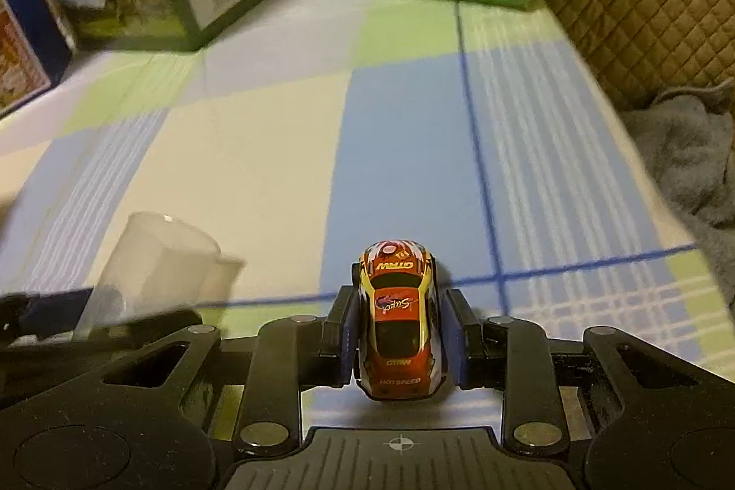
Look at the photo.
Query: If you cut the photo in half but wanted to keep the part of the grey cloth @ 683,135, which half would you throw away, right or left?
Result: left
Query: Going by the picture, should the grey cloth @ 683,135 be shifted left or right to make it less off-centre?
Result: left
